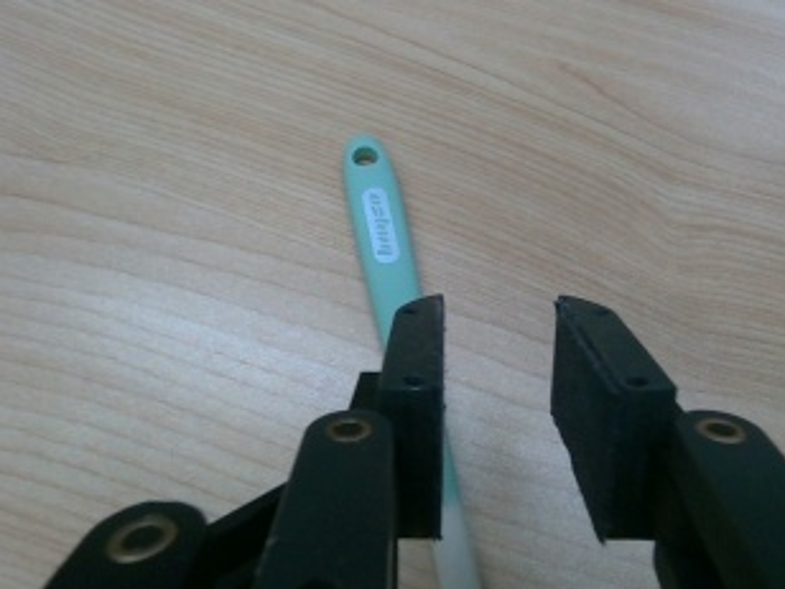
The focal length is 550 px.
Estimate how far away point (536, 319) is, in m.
0.154
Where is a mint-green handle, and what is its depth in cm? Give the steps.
Pixel: (373, 192)
Edge pixels: (356, 243), (409, 232)
Size in pixels = sqrt((409 - 356)**2 + (243 - 232)**2) = 54 px
True size ~ 1.5 cm
Depth = focal length * true size / size in pixels = 550 * 1.5 / 54 = 15.3 cm
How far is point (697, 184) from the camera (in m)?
0.174
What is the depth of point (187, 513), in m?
0.060
